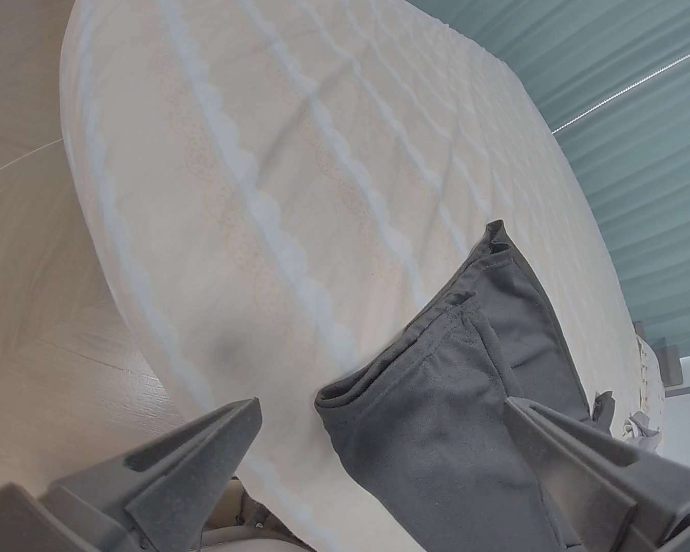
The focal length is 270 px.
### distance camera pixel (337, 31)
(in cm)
23.3 cm

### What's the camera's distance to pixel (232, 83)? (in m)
0.149 m

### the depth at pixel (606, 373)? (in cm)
40.3 cm

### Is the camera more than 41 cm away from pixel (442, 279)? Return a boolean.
false

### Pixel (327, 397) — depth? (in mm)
132 mm

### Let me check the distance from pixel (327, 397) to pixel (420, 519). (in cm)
11.3 cm

